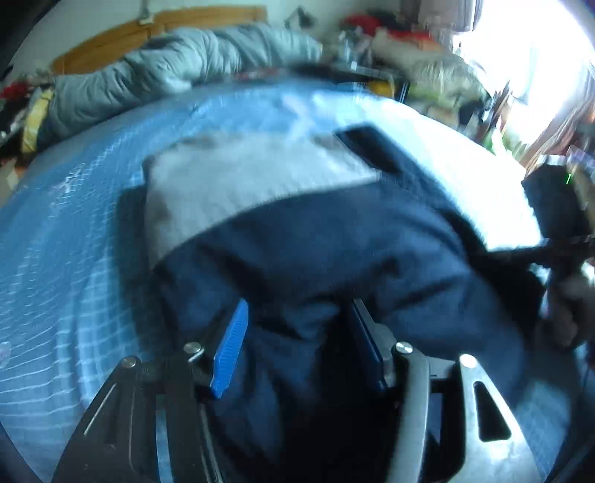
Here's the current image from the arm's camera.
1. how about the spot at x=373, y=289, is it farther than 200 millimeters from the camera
no
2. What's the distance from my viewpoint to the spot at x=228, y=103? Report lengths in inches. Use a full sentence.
Seen from the camera, the spot at x=228, y=103 lies at a depth of 17.3 inches.
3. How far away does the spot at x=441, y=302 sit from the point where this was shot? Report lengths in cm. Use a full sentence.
The estimated depth of the spot at x=441, y=302 from the camera is 11.0 centimeters.
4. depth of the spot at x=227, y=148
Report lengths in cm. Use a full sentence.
The spot at x=227, y=148 sits 16.5 centimeters from the camera.
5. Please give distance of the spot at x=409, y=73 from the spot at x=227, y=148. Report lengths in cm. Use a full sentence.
Taking depth into account, the spot at x=409, y=73 and the spot at x=227, y=148 are 161.5 centimeters apart.
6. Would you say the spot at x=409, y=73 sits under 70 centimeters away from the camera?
no
